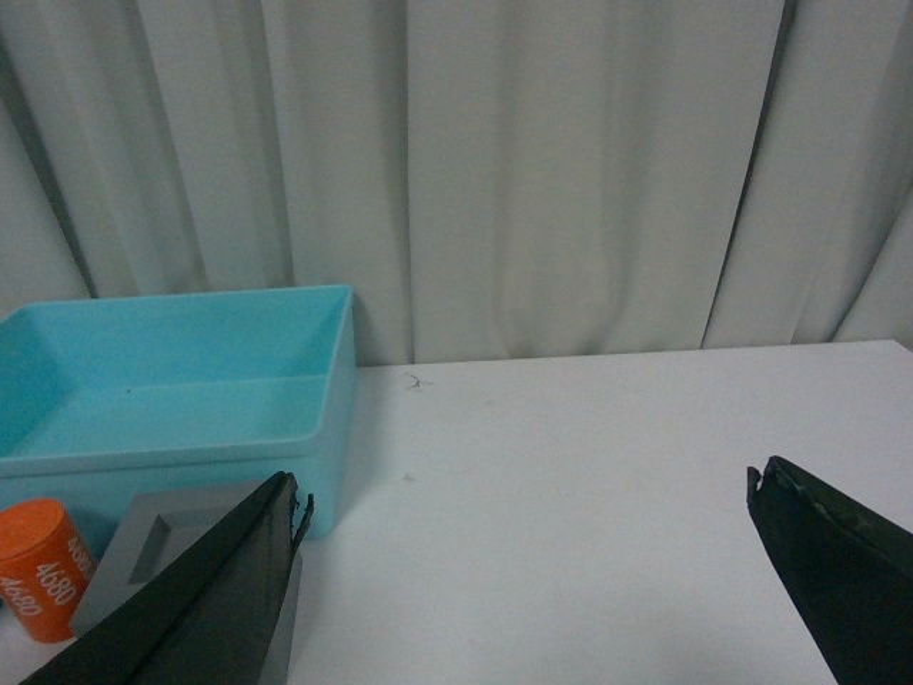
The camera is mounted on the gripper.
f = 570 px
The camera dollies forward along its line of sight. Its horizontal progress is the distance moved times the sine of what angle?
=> about 59 degrees
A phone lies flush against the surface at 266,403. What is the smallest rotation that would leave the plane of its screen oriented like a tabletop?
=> about 1 degree
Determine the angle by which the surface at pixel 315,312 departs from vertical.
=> about 2 degrees
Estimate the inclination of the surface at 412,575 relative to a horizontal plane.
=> about 0 degrees
